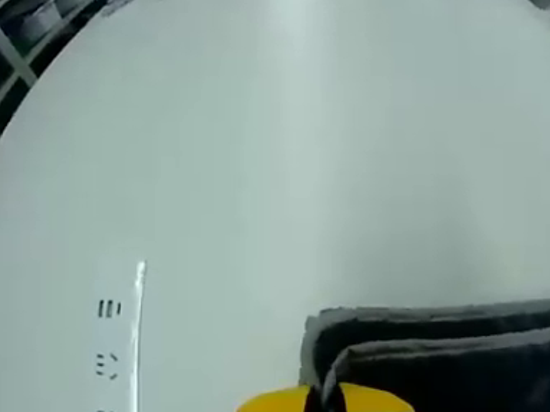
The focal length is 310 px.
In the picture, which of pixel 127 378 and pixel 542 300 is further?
pixel 127 378

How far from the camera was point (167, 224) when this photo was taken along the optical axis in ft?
0.713

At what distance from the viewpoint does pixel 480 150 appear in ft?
0.620

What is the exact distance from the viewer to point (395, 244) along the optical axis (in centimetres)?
16.9

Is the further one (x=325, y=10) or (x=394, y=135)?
(x=325, y=10)

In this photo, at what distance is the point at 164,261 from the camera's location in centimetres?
20.2

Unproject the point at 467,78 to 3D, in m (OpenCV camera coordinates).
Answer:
(0.175, -0.131, 0.231)

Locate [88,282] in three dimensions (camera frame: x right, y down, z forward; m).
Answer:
(-0.157, 0.055, 0.213)

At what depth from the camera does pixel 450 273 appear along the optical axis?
0.499 ft

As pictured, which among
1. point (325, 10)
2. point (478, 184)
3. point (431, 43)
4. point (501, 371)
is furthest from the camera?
point (325, 10)

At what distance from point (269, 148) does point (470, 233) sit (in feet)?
0.505

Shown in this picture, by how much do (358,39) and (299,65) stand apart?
77 millimetres

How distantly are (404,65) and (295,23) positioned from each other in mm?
159

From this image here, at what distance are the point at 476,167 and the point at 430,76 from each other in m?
0.108

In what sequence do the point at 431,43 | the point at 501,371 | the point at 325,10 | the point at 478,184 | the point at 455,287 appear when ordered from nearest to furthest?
1. the point at 501,371
2. the point at 455,287
3. the point at 478,184
4. the point at 431,43
5. the point at 325,10

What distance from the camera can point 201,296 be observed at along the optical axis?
0.599 feet

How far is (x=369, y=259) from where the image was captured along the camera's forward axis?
0.555 feet

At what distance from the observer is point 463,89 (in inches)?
8.79

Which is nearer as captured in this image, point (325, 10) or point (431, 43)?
point (431, 43)

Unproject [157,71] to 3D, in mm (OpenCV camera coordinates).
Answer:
(-158, -180, 353)

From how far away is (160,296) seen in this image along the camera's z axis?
0.623ft

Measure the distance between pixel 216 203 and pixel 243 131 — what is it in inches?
2.68

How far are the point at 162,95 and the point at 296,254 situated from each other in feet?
0.814
